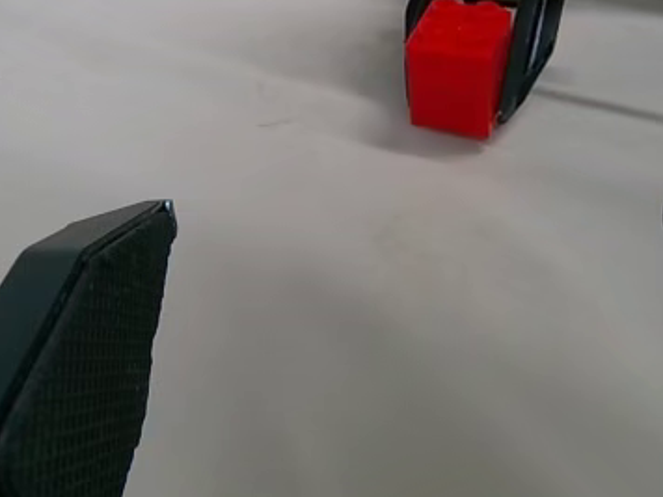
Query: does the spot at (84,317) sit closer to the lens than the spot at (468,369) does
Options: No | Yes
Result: Yes
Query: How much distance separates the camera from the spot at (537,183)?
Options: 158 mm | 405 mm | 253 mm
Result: 253 mm
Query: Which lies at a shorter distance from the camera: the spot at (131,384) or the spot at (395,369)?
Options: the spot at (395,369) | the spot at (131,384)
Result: the spot at (131,384)
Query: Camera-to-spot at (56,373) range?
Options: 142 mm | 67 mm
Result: 67 mm
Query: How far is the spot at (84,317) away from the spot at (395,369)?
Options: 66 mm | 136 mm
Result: 136 mm
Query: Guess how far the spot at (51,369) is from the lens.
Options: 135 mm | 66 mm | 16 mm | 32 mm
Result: 66 mm
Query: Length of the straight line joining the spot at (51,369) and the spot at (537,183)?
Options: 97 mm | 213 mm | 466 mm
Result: 213 mm
